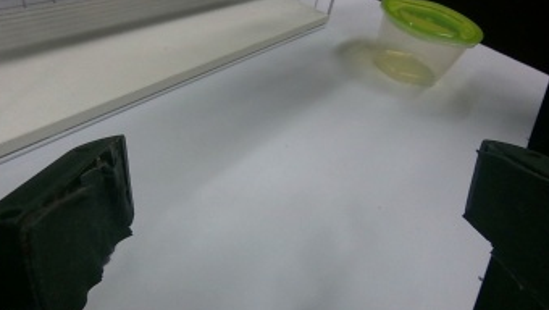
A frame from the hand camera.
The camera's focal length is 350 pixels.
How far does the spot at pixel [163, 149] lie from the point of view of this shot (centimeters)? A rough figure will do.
23 cm
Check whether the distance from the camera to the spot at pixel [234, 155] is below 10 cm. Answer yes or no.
no
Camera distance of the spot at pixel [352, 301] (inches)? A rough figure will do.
7 in
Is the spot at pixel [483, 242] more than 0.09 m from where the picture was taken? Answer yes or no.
yes
